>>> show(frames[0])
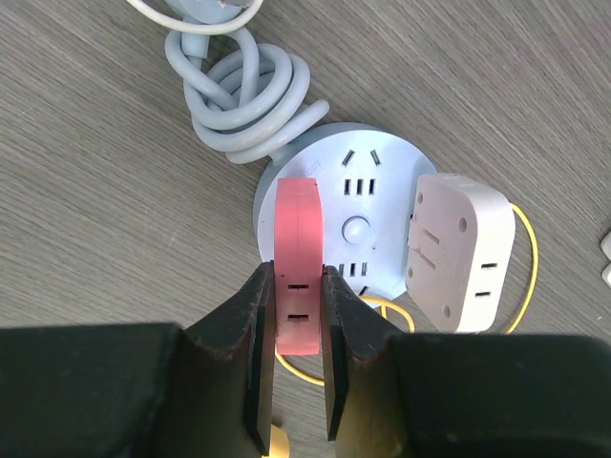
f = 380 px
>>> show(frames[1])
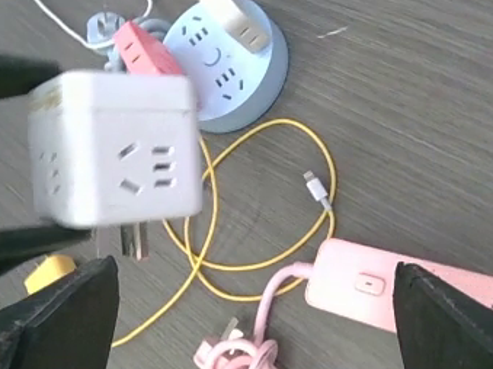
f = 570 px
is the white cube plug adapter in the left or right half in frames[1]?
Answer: Left.
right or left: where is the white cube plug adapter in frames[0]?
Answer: Right.
